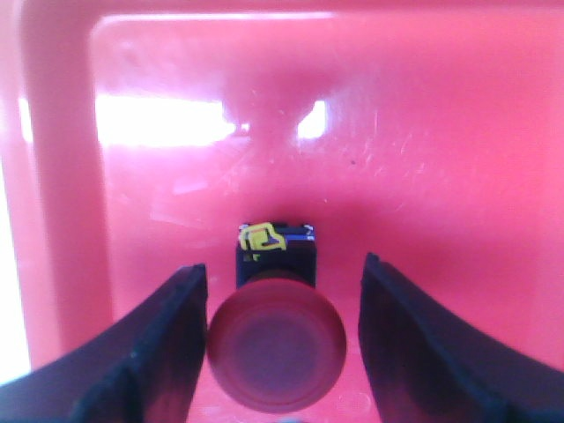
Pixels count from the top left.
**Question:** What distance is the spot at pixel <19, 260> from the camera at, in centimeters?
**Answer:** approximately 16.3 cm

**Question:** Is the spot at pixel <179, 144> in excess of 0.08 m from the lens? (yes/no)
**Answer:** yes

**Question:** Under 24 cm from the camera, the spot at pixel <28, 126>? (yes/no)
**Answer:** yes

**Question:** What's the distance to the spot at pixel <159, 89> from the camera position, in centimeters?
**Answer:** approximately 17.6 cm

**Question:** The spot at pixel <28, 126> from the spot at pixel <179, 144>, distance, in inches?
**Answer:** approximately 2.1 in

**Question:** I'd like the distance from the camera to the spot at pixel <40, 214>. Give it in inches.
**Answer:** approximately 6.3 in

